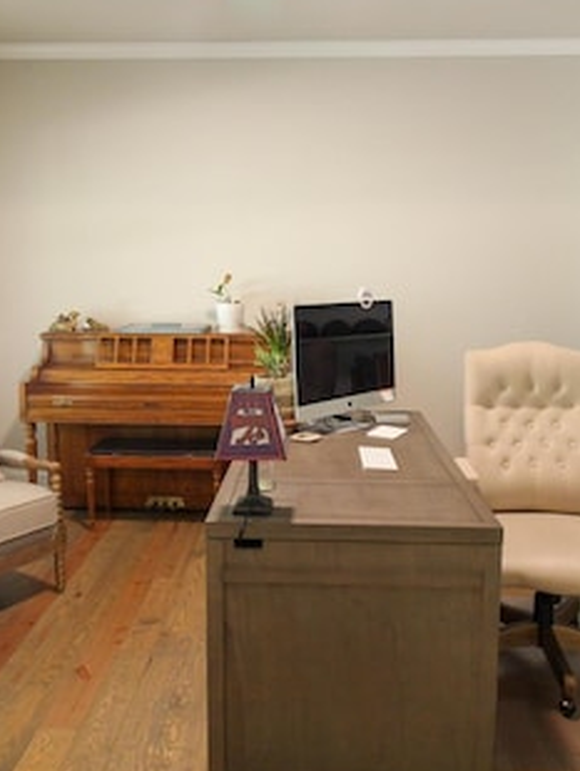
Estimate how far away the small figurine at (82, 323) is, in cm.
412.5
